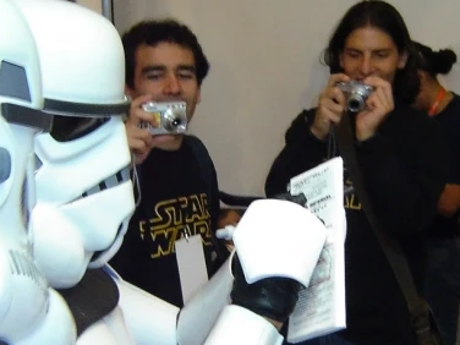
Measured from the camera, the spot at pixel x=94, y=233 is 1.73m away.
From the lens, the stormtrooper helmet at x=78, y=138 is about 1.71m away.
The white paper document at x=330, y=261 is at a depth of 1.79m.
Going straight from the stormtrooper helmet at x=78, y=138 to the white paper document at x=330, y=261 covers 0.36m.
The spot at pixel x=316, y=152 appears at a camera distance of 2.71m.
